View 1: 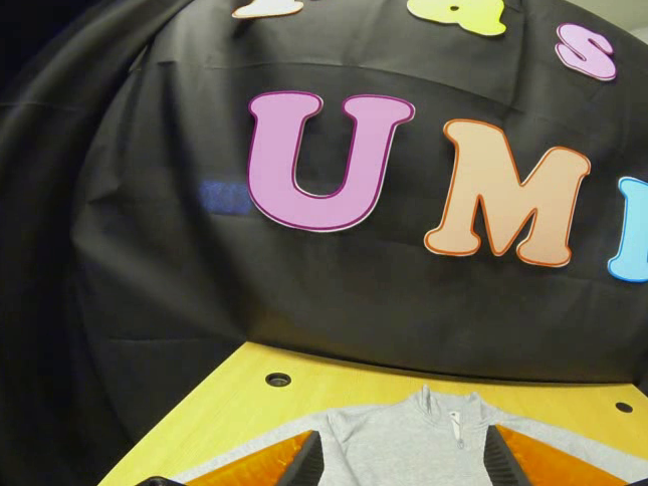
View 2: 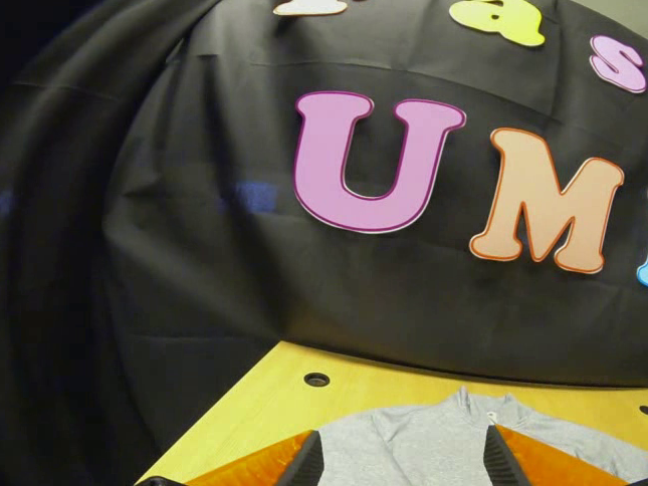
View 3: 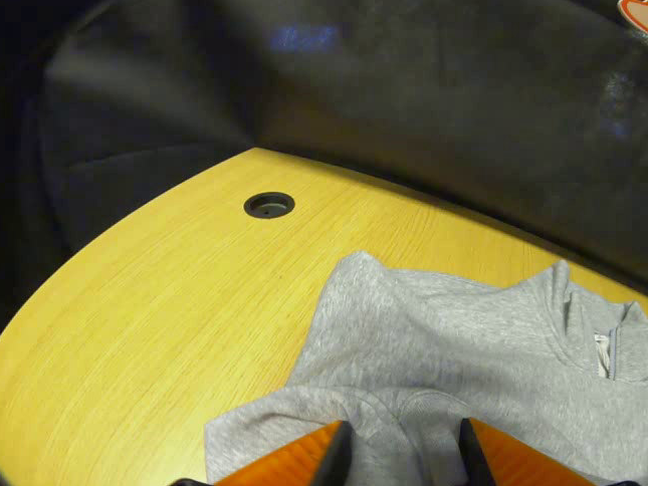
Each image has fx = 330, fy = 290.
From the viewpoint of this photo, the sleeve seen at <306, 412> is 14.5 centimeters away.
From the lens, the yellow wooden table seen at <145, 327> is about 20.7 centimeters away.
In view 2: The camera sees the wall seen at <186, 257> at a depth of 69.5 centimeters.
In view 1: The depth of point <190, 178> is 67.4 centimeters.
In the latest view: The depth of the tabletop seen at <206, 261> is 26.6 centimeters.
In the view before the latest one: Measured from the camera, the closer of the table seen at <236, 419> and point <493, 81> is the table seen at <236, 419>.
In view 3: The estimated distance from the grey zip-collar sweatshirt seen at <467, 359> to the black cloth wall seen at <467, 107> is 27.2 centimeters.
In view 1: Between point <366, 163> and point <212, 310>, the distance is 51.5 centimeters.
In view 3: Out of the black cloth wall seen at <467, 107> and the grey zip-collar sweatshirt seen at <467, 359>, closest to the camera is the grey zip-collar sweatshirt.
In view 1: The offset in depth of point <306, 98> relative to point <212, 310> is -12.6 centimeters.
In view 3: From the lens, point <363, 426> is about 13.4 centimeters away.
